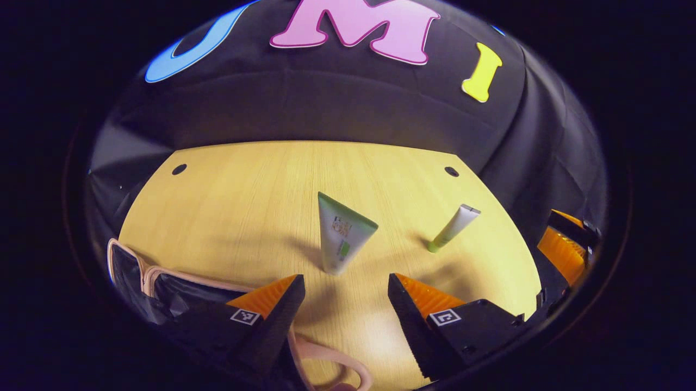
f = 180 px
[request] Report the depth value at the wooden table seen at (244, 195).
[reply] 311 millimeters.
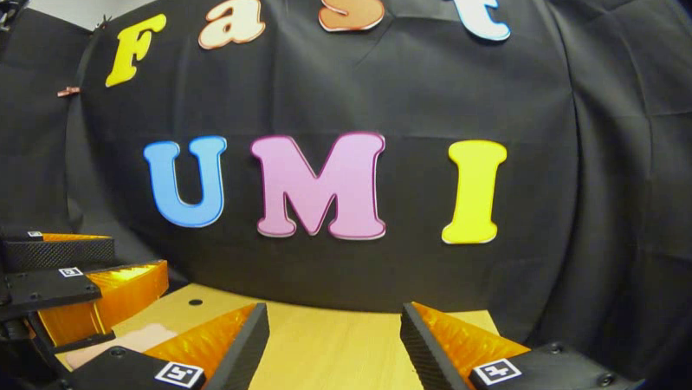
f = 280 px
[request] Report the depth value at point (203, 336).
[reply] 99 millimeters.
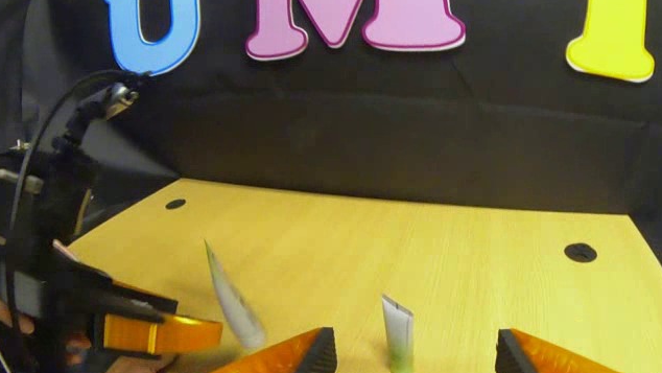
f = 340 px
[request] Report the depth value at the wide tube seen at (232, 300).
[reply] 330 millimeters.
